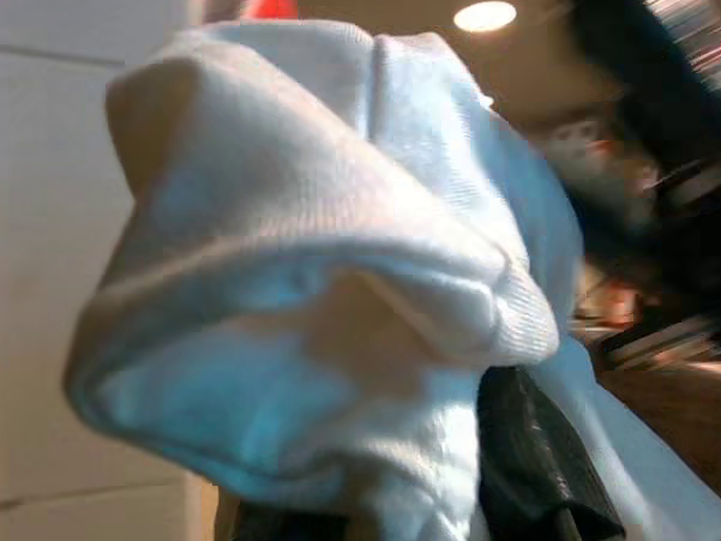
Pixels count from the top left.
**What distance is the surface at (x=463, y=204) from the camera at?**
2.8 in.

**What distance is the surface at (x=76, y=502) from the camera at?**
11.7 in.

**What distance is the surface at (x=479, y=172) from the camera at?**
3.0 in.

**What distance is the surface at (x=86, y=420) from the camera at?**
2.4 in.

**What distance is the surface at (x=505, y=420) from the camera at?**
2.5 in.

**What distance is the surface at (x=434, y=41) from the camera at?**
3.1 in.

